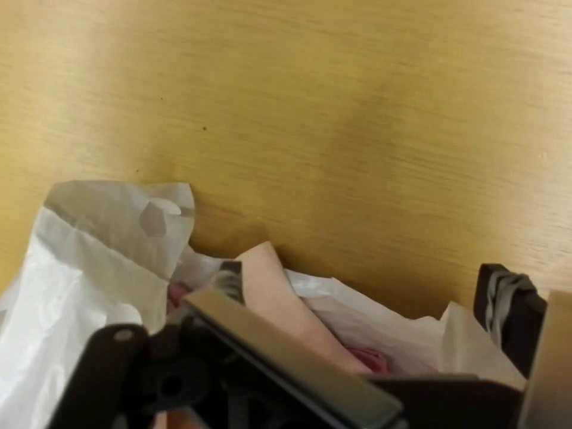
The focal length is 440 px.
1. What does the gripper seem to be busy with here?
Handling something in white wrapping
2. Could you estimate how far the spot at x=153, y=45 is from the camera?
271 millimeters.
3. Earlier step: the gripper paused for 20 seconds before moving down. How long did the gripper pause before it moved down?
It paused for 20 seconds.
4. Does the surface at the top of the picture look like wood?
Yes, it has a yellowish-brown wood grain look.
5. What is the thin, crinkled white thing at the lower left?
A plastic bag or wrapper
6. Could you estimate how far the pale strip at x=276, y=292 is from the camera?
282 millimeters.
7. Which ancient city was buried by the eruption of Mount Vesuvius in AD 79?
Pompeii was buried by the eruption of Mount Vesuvius.
